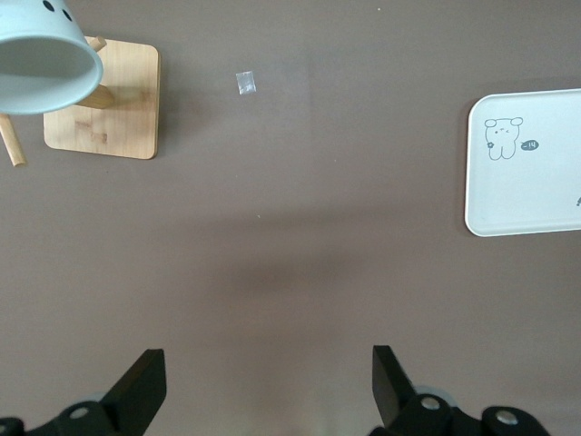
If you had to nudge the wooden peg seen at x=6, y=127 out of the gripper's reach, which direction, right or left, in the camera frame would you nudge it?
Answer:
left
If the wooden peg slid sideways at a constant speed, which way, left or right, would get it out of the photo later?
Answer:
right
